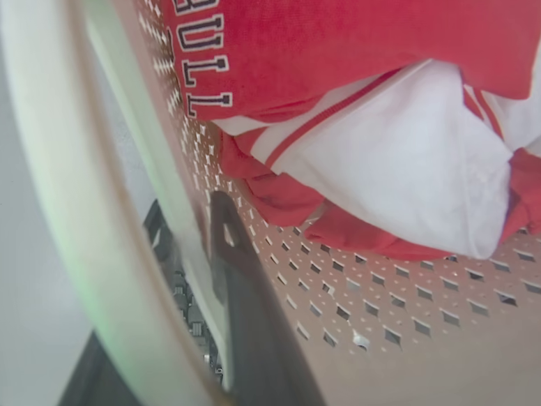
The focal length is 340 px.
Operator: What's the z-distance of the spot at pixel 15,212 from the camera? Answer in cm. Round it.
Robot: Somewhere near 41 centimeters.
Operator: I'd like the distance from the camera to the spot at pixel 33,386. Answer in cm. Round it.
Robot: About 49 centimeters from the camera.
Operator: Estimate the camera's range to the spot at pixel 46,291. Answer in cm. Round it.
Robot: It's roughly 44 centimeters from the lens.
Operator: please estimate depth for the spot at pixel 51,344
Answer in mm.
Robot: Its depth is about 472 millimeters.
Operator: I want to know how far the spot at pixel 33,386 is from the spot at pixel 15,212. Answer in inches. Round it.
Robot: Straight line: 11 inches.
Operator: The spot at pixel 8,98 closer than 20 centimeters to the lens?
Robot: No
